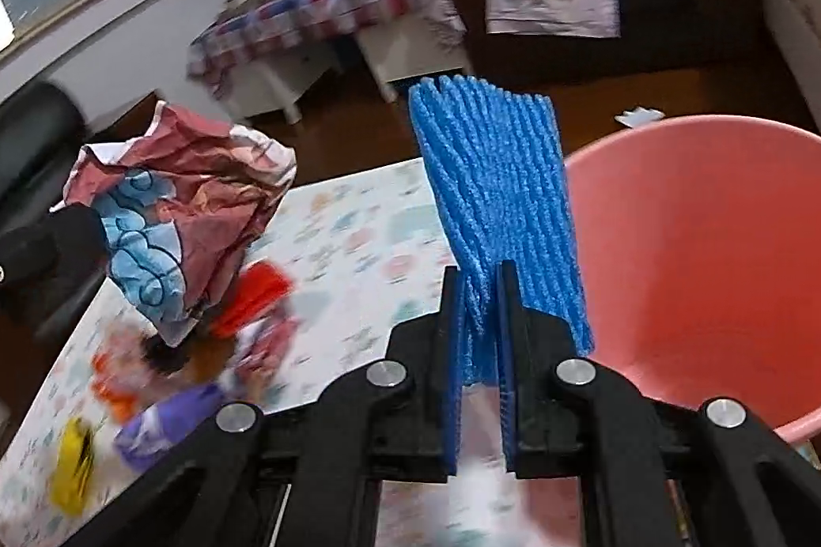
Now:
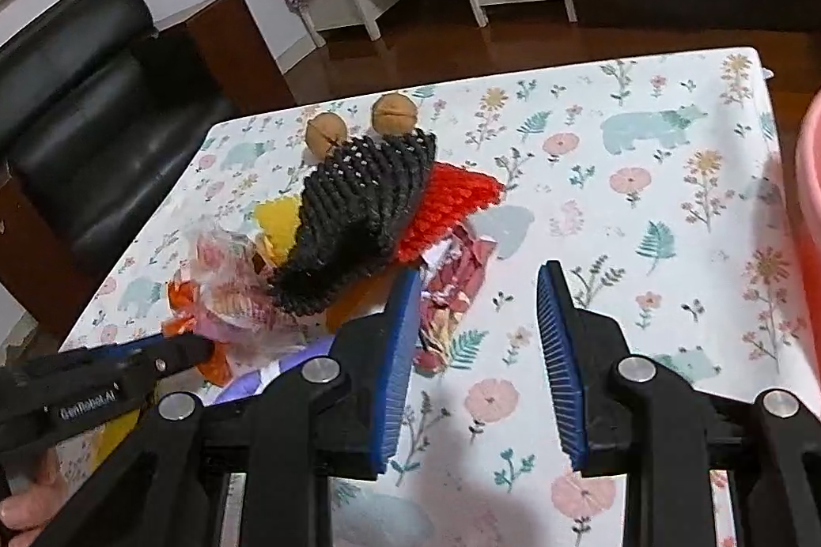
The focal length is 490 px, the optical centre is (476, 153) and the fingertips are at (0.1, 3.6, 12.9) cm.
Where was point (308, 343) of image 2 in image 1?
[178, 397]
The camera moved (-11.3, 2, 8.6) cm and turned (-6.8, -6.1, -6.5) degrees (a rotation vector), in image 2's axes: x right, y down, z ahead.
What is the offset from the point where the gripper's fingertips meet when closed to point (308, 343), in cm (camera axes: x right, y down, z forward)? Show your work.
Match in image 1: (178, 397)
Lens distortion: too large to triangulate
Depth ~ 22.2 cm
Right of the camera ~ -8.5 cm
Down from the camera ~ 9.5 cm
From the fingertips = (right, down, depth) - fingertips = (-8.5, 9.5, 22.2) - (0.1, 3.6, 12.9) = (-8.6, 5.9, 9.3) cm
Would the fingertips close on that exact spot? no
